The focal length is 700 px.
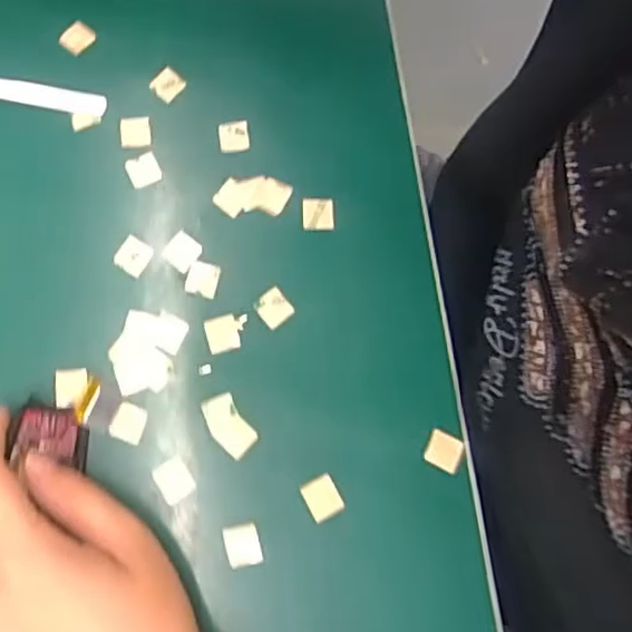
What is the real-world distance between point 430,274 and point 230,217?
10.6cm

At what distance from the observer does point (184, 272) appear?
1.149 feet

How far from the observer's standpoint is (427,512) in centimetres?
35.6

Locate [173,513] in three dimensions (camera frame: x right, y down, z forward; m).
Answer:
(-0.068, 0.090, 0.338)

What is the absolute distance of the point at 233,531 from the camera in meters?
0.342

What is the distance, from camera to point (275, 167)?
36.5 cm

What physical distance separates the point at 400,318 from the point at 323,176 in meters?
0.082

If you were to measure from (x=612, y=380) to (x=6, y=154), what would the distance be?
0.963 feet

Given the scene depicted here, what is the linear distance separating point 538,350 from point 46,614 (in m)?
0.222

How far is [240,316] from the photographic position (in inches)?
13.90

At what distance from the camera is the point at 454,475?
36.2 cm

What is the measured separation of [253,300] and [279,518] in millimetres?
102

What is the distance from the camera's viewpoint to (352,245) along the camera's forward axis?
0.368 meters

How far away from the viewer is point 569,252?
263mm

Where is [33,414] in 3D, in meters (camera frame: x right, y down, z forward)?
(-0.130, 0.044, 0.314)

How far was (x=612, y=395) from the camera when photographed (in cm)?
28.1

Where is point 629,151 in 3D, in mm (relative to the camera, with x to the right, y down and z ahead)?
(94, -52, 226)

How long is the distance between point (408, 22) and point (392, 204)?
0.310 feet
